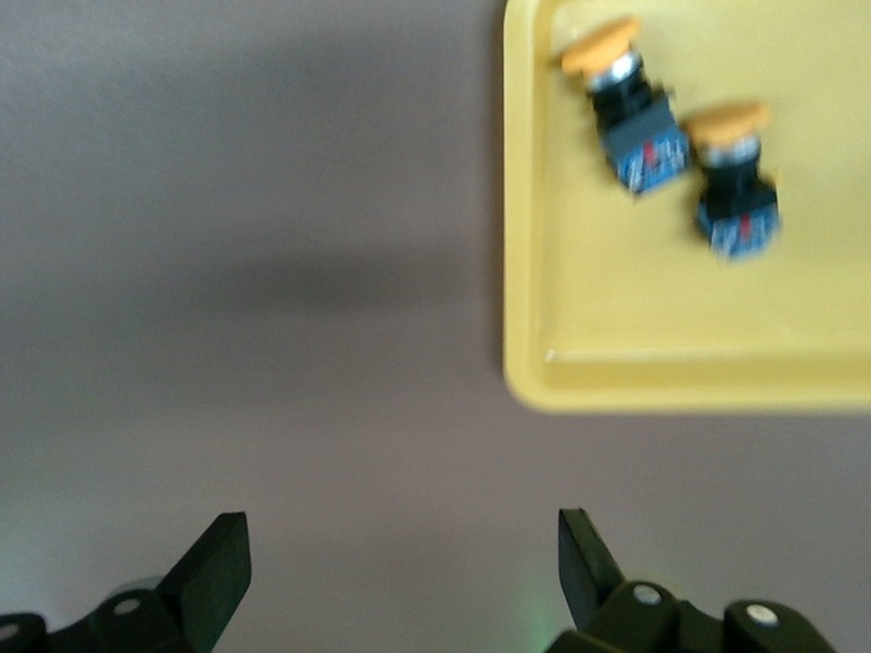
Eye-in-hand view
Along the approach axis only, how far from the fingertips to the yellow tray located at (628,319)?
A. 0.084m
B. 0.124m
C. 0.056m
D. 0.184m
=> D
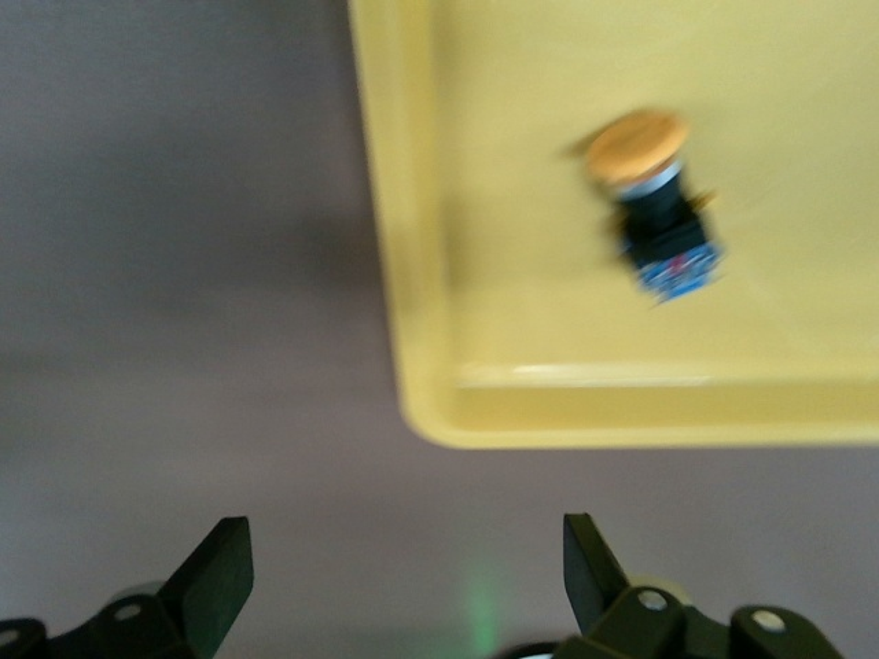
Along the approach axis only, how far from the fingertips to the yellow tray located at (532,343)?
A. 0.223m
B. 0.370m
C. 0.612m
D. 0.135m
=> D
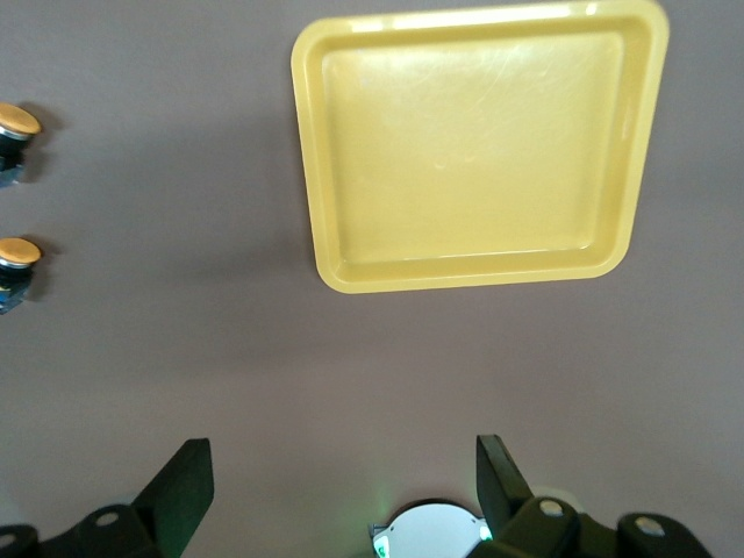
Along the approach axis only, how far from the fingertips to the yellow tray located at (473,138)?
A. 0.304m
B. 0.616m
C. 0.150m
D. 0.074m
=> A
